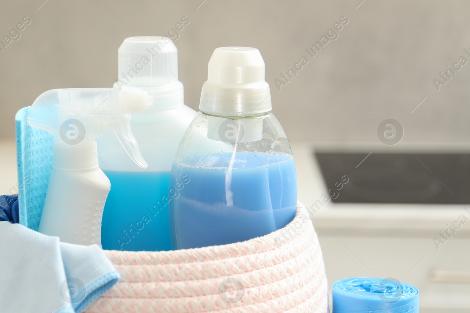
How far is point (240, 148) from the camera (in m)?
1.45
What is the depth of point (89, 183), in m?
1.45
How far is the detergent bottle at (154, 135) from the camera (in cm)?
150.6
